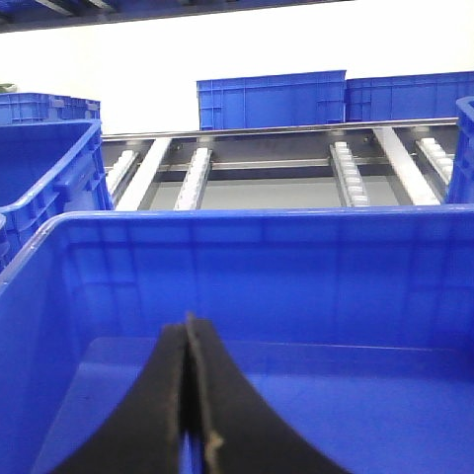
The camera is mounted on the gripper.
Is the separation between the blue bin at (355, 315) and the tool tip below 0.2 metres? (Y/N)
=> N
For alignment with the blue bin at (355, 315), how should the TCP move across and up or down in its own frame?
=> right 0.173 metres, down 0.186 metres
